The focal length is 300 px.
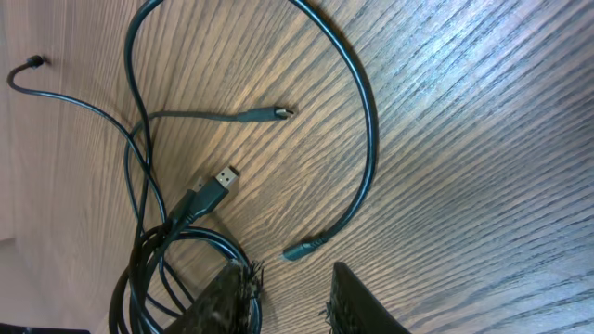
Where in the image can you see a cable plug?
(302, 250)

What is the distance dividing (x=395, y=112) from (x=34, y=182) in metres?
0.682

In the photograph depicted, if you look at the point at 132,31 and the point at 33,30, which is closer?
the point at 132,31

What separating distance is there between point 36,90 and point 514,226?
0.539 meters

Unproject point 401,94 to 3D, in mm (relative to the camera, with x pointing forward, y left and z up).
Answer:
(135, -48, 32)

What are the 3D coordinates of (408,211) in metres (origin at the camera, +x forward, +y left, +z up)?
(0.150, -0.057, -0.023)

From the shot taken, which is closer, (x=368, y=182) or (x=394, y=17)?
(x=394, y=17)

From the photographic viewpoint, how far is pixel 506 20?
10.6 cm

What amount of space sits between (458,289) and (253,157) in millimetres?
137

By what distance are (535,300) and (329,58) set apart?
0.142 metres

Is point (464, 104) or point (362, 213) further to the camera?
point (362, 213)

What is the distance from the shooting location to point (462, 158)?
12.8cm

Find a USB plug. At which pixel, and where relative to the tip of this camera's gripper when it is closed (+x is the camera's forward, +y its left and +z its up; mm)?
(218,181), offset (124, 55, 23)

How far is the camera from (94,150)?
0.354 m

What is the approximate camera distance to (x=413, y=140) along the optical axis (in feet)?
0.453

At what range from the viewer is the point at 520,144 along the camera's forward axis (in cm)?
11.5

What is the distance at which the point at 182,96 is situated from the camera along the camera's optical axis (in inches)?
8.95

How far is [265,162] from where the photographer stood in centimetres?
19.7

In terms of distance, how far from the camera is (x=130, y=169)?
0.314 metres
